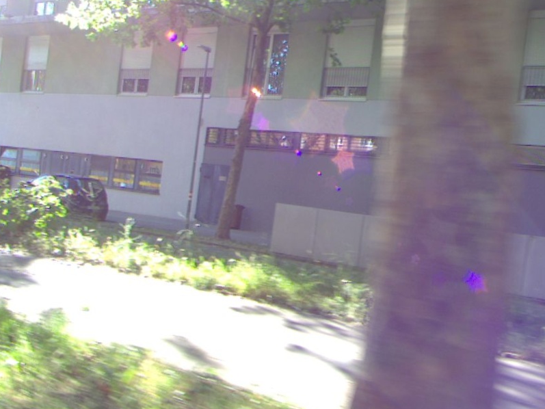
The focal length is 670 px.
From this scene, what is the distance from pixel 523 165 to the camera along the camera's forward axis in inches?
84.9

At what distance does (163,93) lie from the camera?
3020cm

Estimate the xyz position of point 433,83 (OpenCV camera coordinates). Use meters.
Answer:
(0.53, -0.38, 2.15)

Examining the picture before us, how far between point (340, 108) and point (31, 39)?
65.0 ft

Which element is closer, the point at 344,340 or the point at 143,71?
the point at 344,340

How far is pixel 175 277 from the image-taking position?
9416 mm

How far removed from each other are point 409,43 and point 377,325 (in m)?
5.49

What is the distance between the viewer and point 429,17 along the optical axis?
2.18 metres

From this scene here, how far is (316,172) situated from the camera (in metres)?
24.7

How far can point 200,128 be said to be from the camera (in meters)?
28.4

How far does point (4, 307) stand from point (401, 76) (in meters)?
4.70

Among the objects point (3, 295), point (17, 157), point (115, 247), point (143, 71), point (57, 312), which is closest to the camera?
point (57, 312)

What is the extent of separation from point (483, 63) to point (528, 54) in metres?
0.16

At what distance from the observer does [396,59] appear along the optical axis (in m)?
2.29

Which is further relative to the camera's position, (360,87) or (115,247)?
(360,87)

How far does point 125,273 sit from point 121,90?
23706 millimetres

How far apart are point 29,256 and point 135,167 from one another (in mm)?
20559

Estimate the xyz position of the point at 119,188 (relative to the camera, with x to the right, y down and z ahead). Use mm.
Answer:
(-6677, -673, 31688)

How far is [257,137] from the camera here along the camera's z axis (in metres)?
27.1

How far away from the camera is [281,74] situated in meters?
26.3

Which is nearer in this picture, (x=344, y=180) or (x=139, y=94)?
(x=344, y=180)

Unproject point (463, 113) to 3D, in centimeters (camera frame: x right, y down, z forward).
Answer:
(62, -28, 213)

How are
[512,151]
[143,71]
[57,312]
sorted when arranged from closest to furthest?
1. [512,151]
2. [57,312]
3. [143,71]
